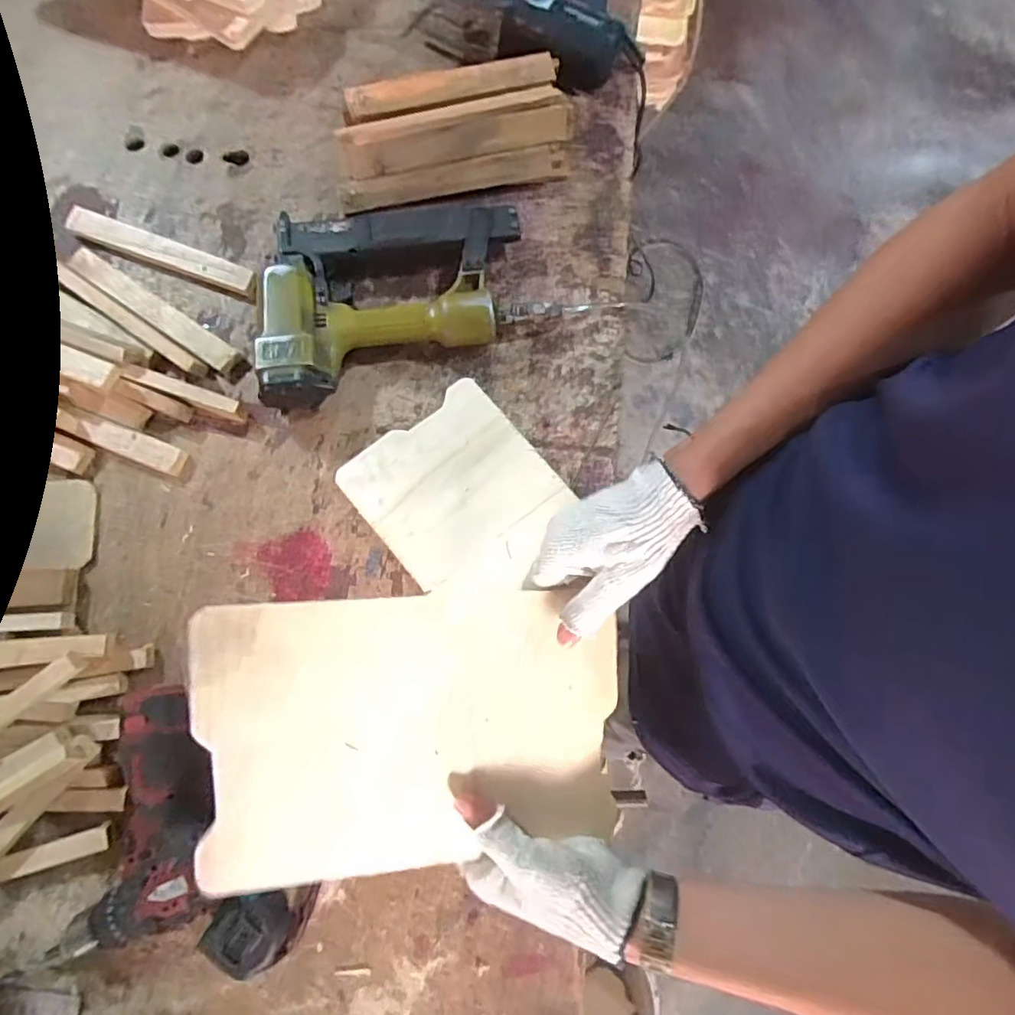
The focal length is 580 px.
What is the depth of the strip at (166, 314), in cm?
65.2
